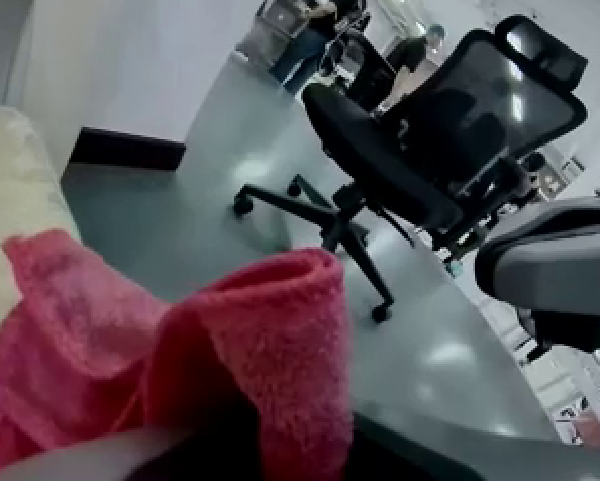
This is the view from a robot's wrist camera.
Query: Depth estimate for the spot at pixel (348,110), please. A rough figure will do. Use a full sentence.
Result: The camera sees the spot at pixel (348,110) at a depth of 88 centimetres.
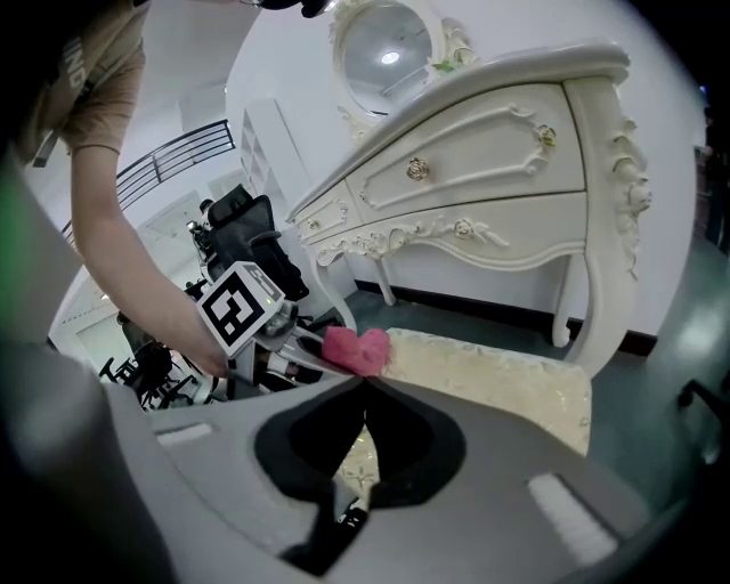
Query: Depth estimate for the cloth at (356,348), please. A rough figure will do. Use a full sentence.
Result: The camera sees the cloth at (356,348) at a depth of 22 centimetres.
